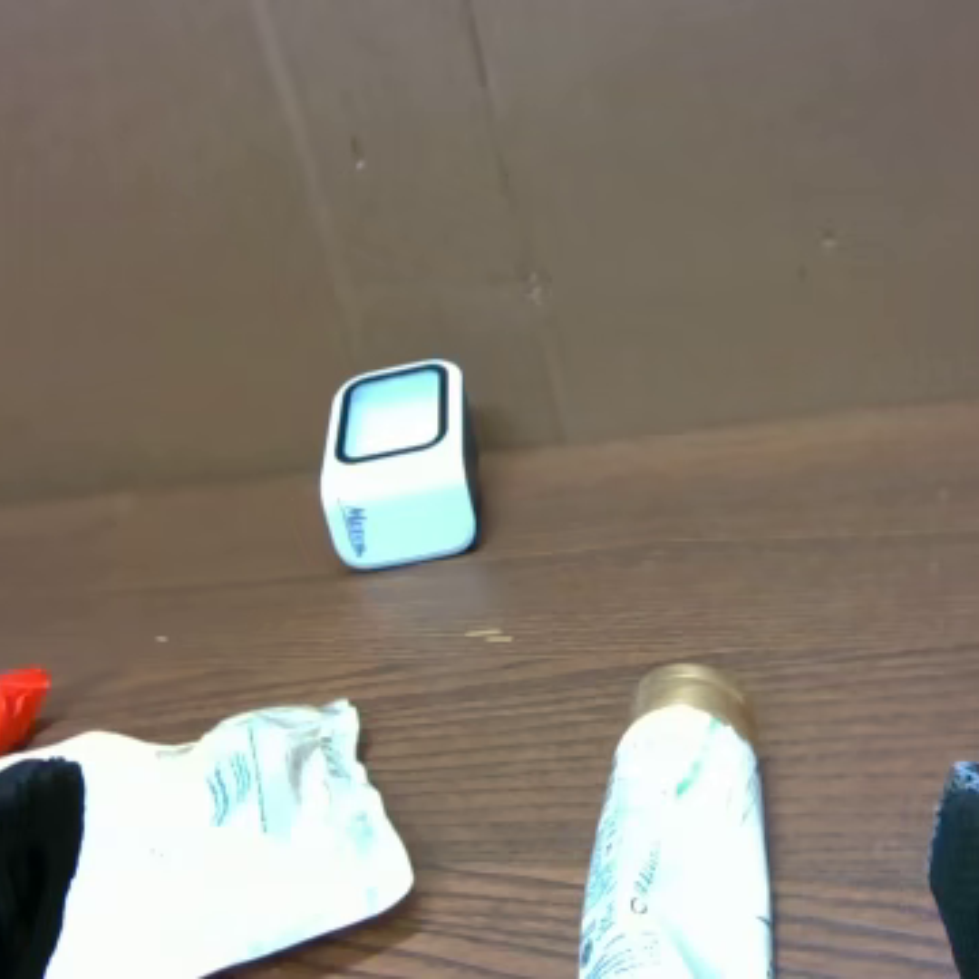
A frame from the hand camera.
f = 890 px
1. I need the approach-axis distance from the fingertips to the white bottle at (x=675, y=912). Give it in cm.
approx. 10 cm
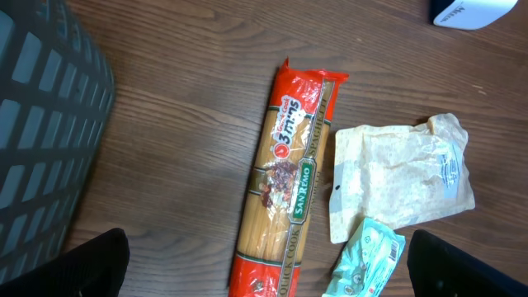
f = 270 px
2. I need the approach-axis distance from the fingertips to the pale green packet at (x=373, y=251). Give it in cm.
approx. 18 cm
